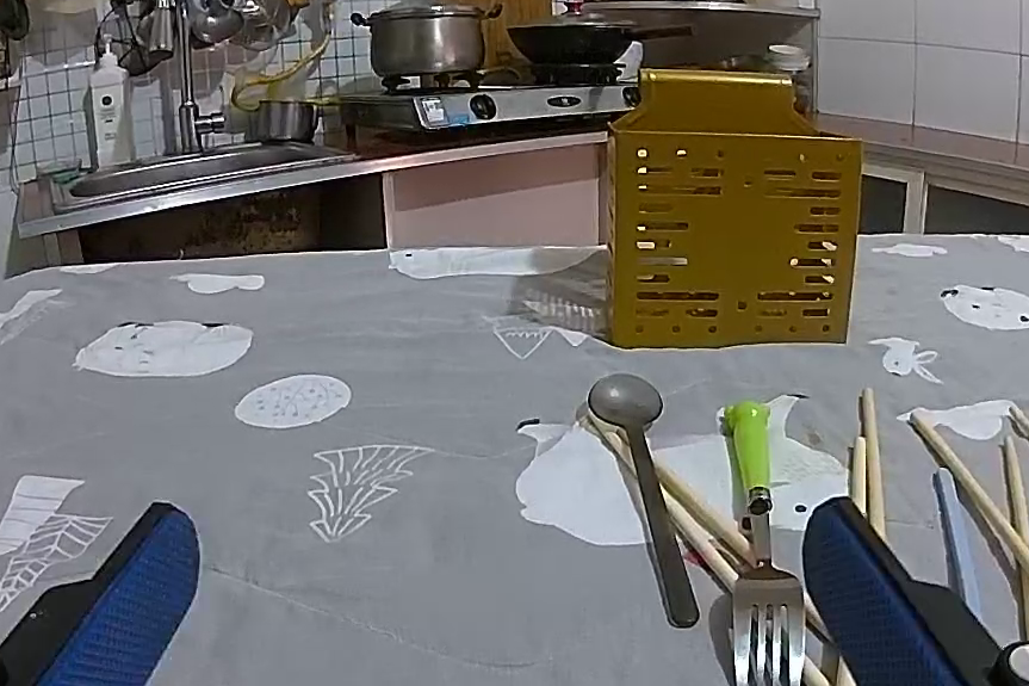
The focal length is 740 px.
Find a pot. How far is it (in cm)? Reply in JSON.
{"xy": [431, 38], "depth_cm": 142.5}
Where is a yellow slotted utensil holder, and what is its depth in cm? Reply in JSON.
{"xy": [735, 242], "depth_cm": 41.3}
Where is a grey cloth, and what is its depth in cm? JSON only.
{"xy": [376, 475], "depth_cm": 31.1}
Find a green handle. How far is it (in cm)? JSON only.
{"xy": [749, 449], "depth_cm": 30.7}
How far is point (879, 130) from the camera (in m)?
1.631
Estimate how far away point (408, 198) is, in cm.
131.5
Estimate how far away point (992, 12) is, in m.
1.516
